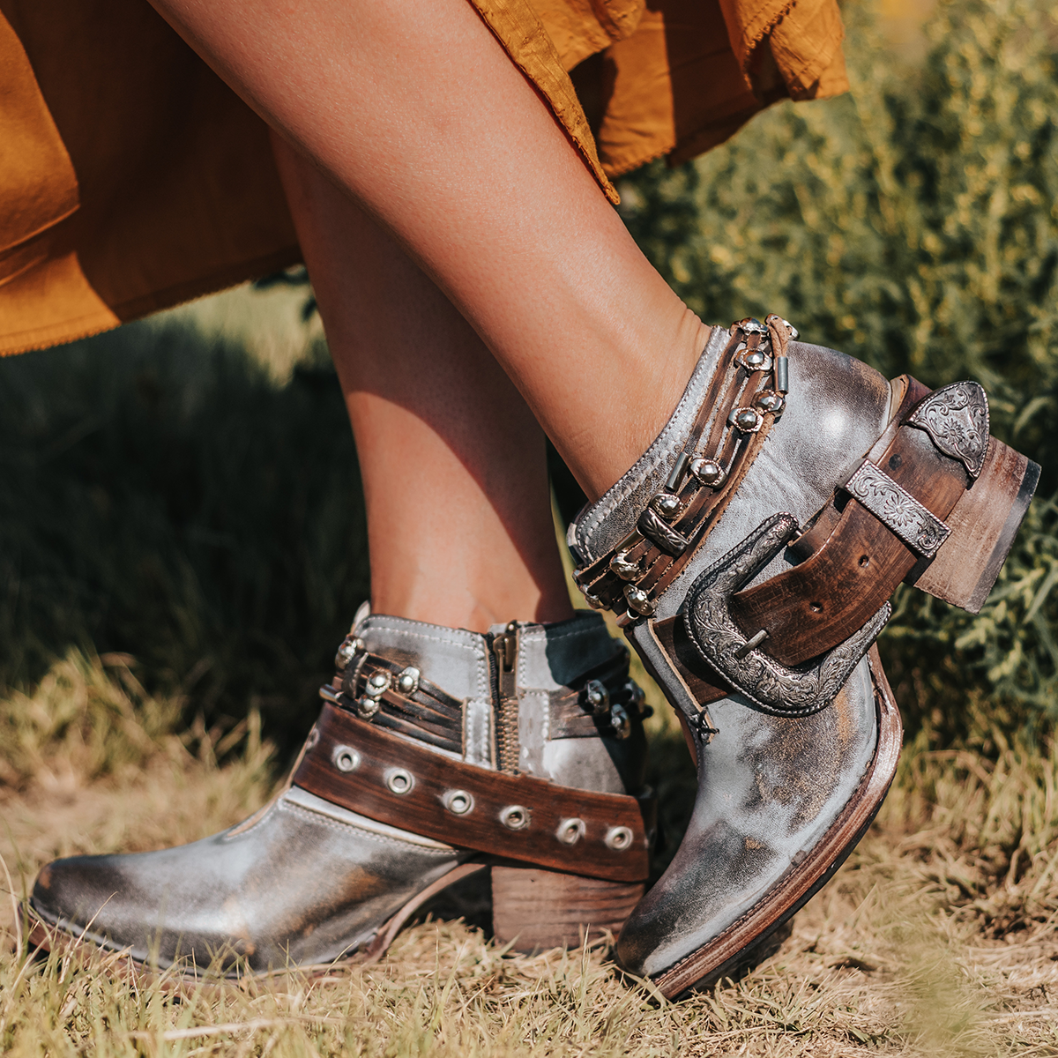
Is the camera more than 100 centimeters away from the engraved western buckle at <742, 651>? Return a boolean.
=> false
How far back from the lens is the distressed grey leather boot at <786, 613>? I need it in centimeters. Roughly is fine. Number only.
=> 56
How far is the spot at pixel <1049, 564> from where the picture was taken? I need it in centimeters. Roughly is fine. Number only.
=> 72
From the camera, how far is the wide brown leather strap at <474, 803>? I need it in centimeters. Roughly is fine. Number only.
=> 61
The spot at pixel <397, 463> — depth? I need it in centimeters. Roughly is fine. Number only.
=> 65
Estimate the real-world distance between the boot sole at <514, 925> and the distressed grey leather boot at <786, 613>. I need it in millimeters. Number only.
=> 189
